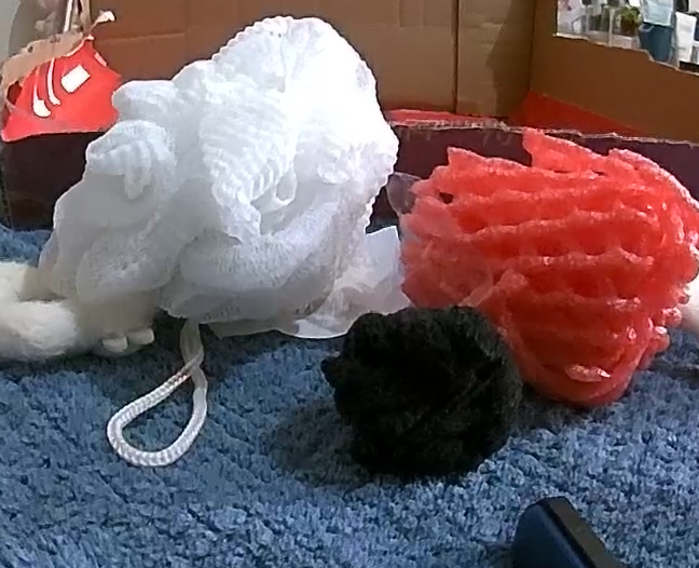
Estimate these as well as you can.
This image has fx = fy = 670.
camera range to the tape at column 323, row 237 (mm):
not visible
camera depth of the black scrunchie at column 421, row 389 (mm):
121
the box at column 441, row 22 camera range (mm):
486
